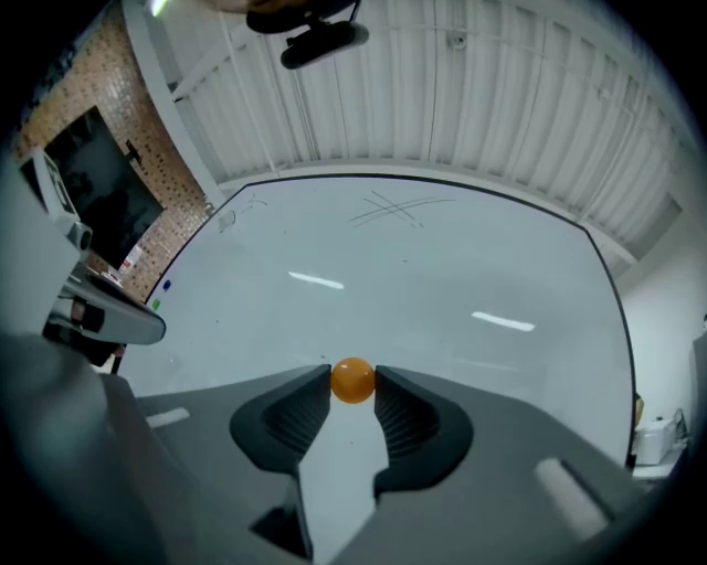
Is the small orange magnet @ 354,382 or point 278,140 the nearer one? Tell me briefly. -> Should be the small orange magnet @ 354,382.
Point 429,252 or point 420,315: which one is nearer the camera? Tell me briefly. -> Point 420,315 is closer.
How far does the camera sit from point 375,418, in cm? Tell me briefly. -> The depth is 13.5 cm.
